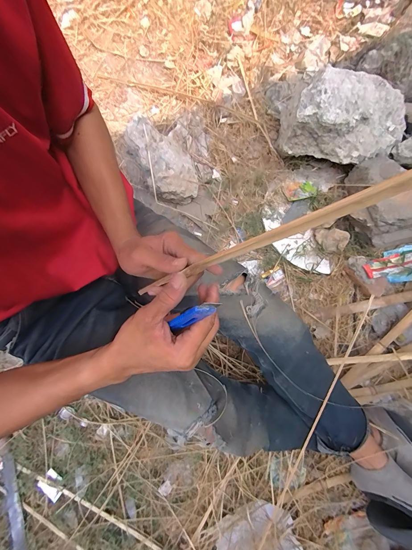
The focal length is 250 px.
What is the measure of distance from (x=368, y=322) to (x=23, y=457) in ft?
3.282

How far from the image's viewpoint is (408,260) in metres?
0.768

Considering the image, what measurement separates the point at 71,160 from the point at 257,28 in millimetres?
1007

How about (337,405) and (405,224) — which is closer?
(337,405)

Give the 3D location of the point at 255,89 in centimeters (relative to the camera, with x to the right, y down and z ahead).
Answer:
(17.8, -66.9, 91.8)

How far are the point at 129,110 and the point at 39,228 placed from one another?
748 mm

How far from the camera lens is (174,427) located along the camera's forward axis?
0.476 meters

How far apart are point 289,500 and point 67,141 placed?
0.914 meters

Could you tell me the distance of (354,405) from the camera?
557mm

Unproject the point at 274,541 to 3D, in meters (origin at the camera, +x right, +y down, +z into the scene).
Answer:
(0.155, 0.601, 0.575)

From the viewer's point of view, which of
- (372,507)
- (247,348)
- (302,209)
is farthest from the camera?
(302,209)

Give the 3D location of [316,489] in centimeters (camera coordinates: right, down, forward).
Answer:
(28.4, 54.8, 65.1)

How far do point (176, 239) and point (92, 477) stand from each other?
66.1 centimetres

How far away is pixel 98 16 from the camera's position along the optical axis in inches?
36.42

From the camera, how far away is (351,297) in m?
0.775

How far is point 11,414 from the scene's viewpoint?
0.278 metres

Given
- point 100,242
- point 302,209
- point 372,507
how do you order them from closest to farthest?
point 100,242 → point 372,507 → point 302,209

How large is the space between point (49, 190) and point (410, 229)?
86.2 cm

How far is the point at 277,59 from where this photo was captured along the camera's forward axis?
2.989 ft

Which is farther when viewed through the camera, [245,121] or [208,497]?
[245,121]

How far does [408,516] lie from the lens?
545mm

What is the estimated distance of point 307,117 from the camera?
684mm
